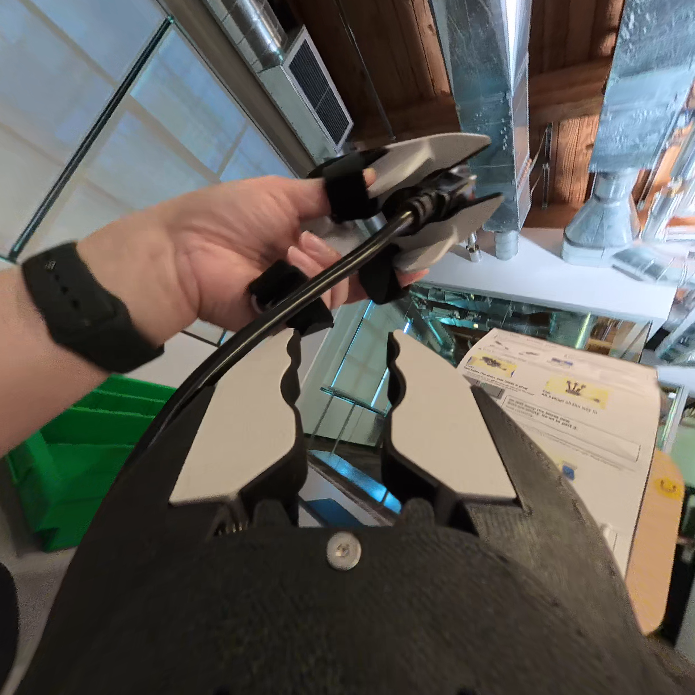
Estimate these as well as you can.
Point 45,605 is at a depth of 0.20m.
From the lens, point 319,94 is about 2.14m away.
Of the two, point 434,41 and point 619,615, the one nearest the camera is point 619,615.
